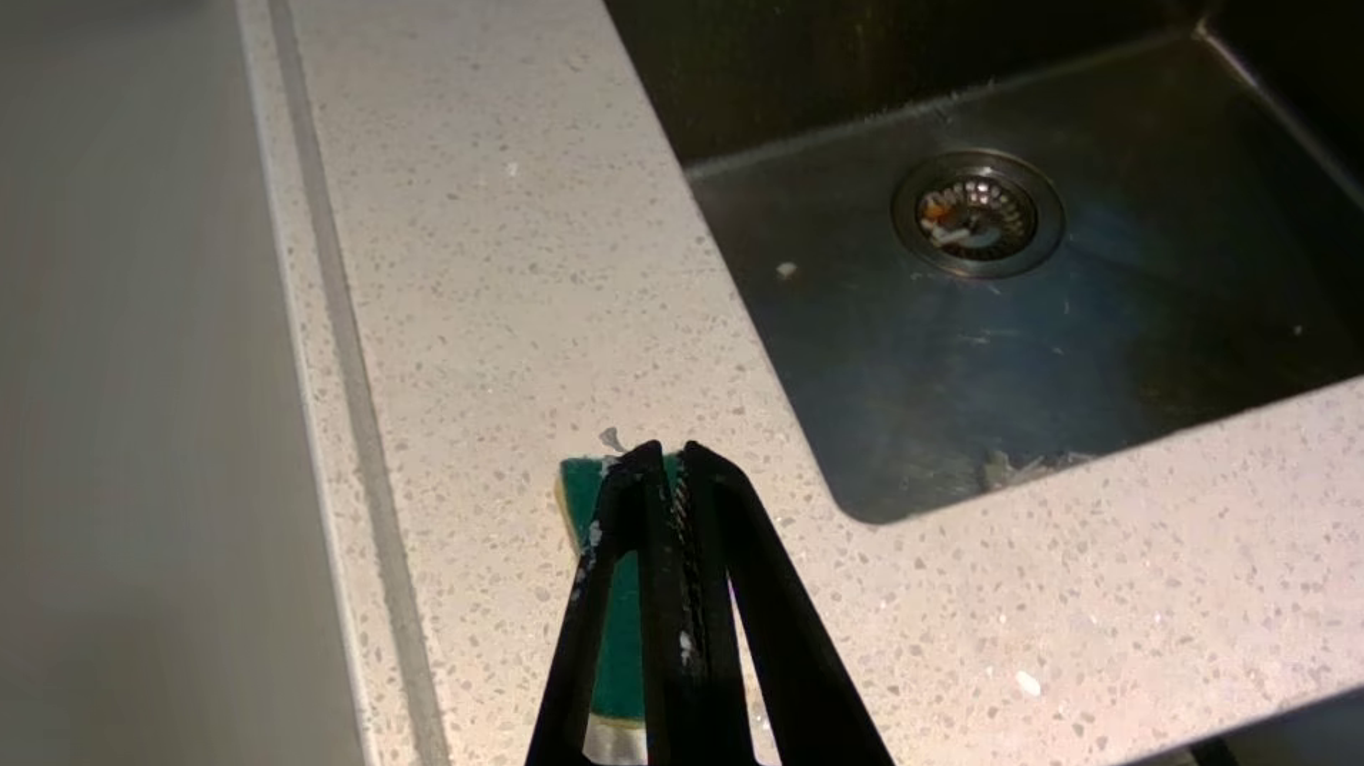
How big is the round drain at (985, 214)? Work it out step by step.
Physical span ≈ 11.9 cm
Edge pixels: (892, 214), (1063, 214)
Apparent span = 1063 - 892 = 171 px
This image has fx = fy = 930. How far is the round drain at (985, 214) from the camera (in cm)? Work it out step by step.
Distance from the camera = focal length · physical span / apparent span = 930 · 11.9 / 171 = 64.7 cm
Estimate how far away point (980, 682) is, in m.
0.303
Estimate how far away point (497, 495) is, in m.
0.344
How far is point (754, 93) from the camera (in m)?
0.652
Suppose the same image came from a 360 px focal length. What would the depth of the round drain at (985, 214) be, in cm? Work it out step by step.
Distance from the camera = focal length · physical span / apparent span = 360 · 11.9 / 171 = 25.1 cm
